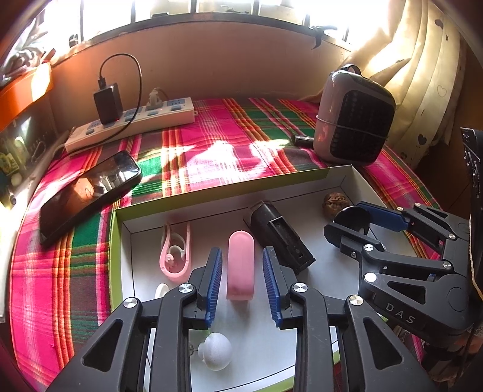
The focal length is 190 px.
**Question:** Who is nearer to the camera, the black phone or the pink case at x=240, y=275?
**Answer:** pink case

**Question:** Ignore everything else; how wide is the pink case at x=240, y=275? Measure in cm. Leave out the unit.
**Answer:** 1.8

